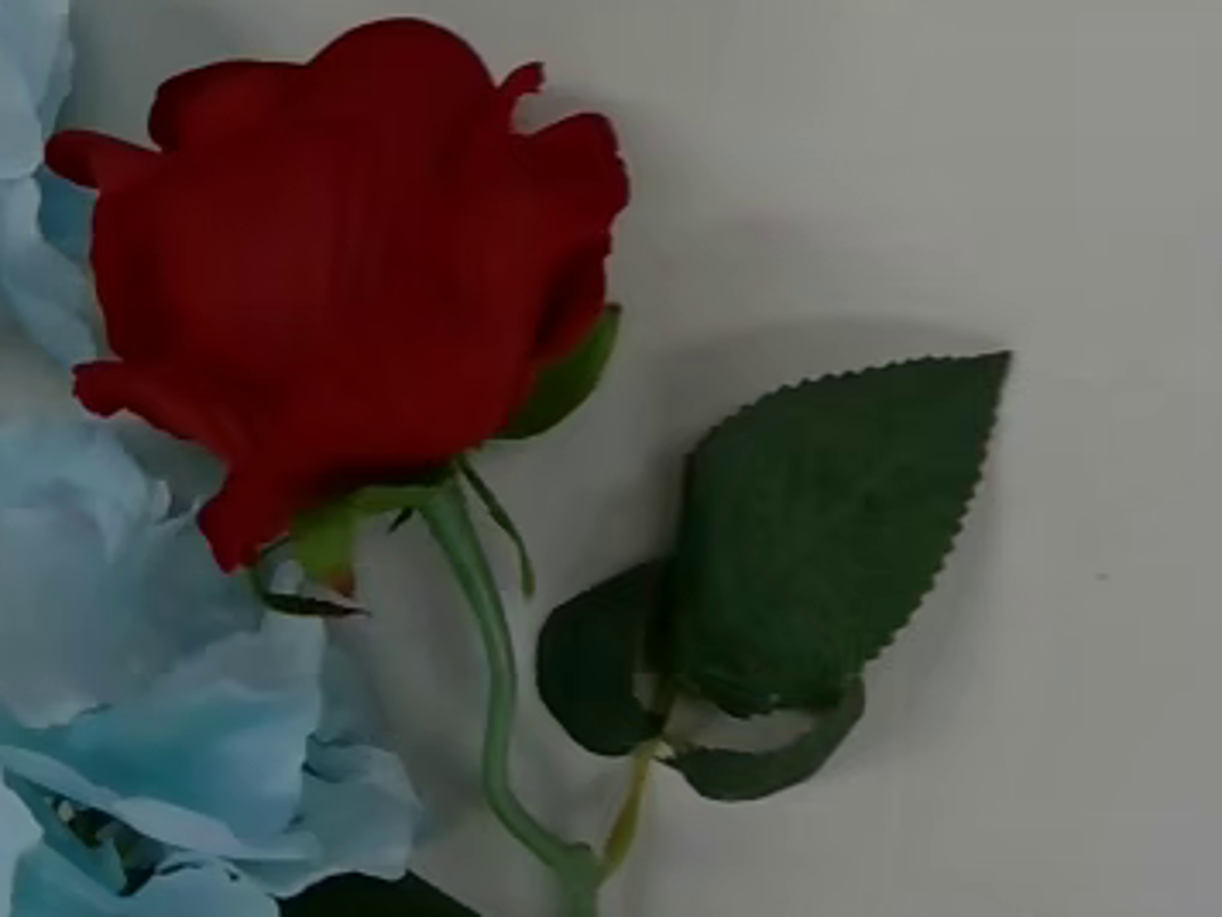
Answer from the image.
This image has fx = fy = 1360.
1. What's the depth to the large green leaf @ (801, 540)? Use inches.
Around 8.5 in.
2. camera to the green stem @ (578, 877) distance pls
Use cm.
It's roughly 25.3 cm from the lens.
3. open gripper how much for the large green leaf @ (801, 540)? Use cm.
Probably around 4.3 cm.
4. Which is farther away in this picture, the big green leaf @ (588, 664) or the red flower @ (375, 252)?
The big green leaf, by depth.
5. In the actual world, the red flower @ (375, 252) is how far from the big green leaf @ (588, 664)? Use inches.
Approximately 3.6 in.
